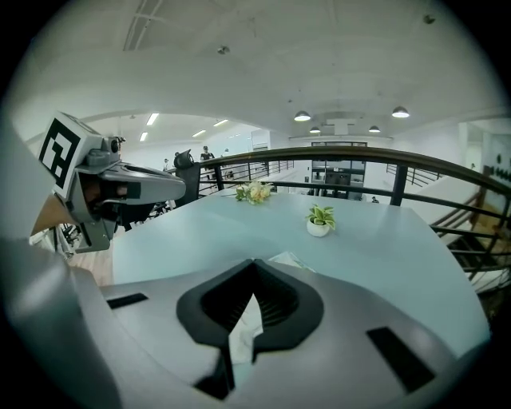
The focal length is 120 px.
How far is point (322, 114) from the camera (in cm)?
437.5
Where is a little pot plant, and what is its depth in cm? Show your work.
Position in the image: (320, 220)
Opposite edges: (307, 220), (334, 220)
Apparent size = 334 - 307 = 27 px
True size ≈ 6.8 cm
Distance from the camera = focal length × true size / apparent size = 120 × 6.8 / 27 = 30.2 cm
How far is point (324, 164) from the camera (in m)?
6.089
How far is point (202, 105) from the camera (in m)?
2.188
